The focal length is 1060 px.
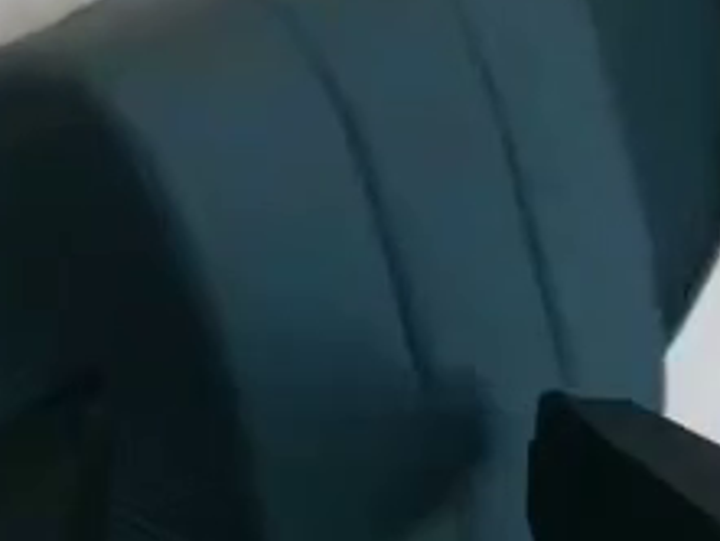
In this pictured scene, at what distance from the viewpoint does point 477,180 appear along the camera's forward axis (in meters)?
0.113

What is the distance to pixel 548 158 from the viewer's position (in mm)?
120

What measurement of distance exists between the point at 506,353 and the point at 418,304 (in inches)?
0.53

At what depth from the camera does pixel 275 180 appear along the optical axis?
99 millimetres

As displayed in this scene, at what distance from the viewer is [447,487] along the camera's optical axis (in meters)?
0.114

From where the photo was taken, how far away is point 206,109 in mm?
95

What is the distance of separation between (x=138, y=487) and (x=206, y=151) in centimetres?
4.4

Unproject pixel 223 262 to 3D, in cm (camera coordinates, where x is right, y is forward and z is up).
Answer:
(-1.3, 9.6, 0.1)

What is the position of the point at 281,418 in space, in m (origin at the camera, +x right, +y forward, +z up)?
(-0.008, 0.101, -0.014)

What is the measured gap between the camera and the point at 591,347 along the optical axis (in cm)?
12.6

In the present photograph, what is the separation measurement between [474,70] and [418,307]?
0.026 m

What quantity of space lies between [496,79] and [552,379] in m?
0.034

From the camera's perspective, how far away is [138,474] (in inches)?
4.63

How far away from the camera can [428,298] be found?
0.361 feet

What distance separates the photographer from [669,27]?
18.8 centimetres

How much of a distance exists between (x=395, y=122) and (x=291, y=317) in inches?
0.89

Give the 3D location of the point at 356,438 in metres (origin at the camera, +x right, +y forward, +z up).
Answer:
(-0.001, 0.106, -0.017)

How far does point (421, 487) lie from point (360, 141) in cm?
3.6
